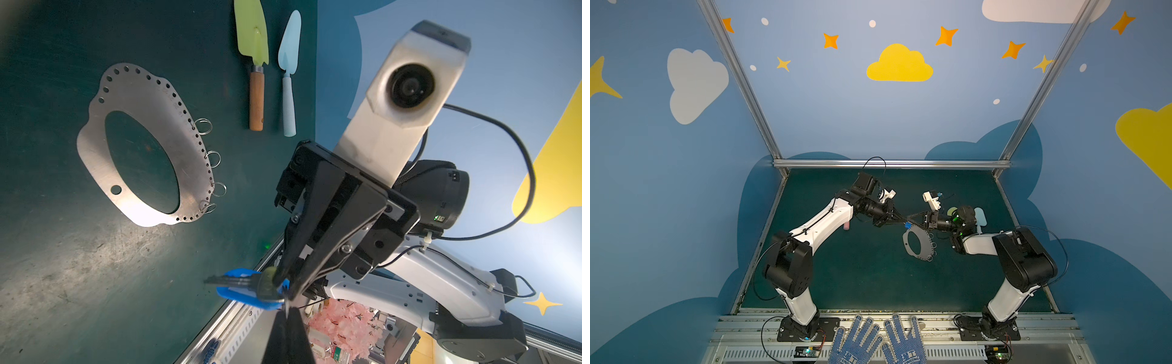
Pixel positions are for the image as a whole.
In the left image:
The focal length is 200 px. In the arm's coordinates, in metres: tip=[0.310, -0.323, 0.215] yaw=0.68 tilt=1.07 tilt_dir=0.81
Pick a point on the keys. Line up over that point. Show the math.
Keys: at (243, 296)
Spot straight below the gripper: (89, 222)
Error right in the picture ~ 0.026 m
Error up in the picture ~ -0.033 m
Picture right, in the arm's axes = (cos(yaw), sin(yaw)) = (cos(0.68), sin(0.68)) = (0.778, 0.629)
Picture up, in the arm's axes = (-sin(yaw), cos(yaw)) = (-0.629, 0.778)
Move = error right * picture right + error up * picture up = 0.026 * (0.778, 0.629) + (-0.033) * (-0.629, 0.778) = (0.041, -0.009) m
Goal = tip + move = (0.310, -0.323) + (0.041, -0.009) = (0.351, -0.332) m
Length of the move = sqrt(0.041**2 + (-0.009)**2) = 0.042 m
Lined up to begin with (within 0.02 m)? 0.042 >= 0.02, so no
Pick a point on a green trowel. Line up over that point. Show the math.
Green trowel: at (253, 38)
Spot straight below the gripper: (89, 222)
Error right in the picture ~ 0.230 m
Error up in the picture ~ 0.186 m
Picture right, in the arm's axes = (cos(yaw), sin(yaw)) = (cos(0.68), sin(0.68)) = (0.778, 0.629)
Picture up, in the arm's axes = (-sin(yaw), cos(yaw)) = (-0.629, 0.778)
Move = error right * picture right + error up * picture up = 0.230 * (0.778, 0.629) + 0.186 * (-0.629, 0.778) = (0.062, 0.289) m
Goal = tip + move = (0.310, -0.323) + (0.062, 0.289) = (0.372, -0.034) m
Length of the move = sqrt(0.062**2 + 0.289**2) = 0.296 m
Lined up to begin with (within 0.02 m)? 0.296 >= 0.02, so no
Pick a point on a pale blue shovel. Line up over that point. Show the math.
Pale blue shovel: at (290, 47)
Spot straight below the gripper: (89, 222)
Error right in the picture ~ 0.337 m
Error up in the picture ~ 0.200 m
Picture right, in the arm's axes = (cos(yaw), sin(yaw)) = (cos(0.68), sin(0.68)) = (0.778, 0.629)
Picture up, in the arm's axes = (-sin(yaw), cos(yaw)) = (-0.629, 0.778)
Move = error right * picture right + error up * picture up = 0.337 * (0.778, 0.629) + 0.200 * (-0.629, 0.778) = (0.136, 0.368) m
Goal = tip + move = (0.310, -0.323) + (0.136, 0.368) = (0.446, 0.045) m
Length of the move = sqrt(0.136**2 + 0.368**2) = 0.392 m
Lined up to begin with (within 0.02 m)? 0.392 >= 0.02, so no
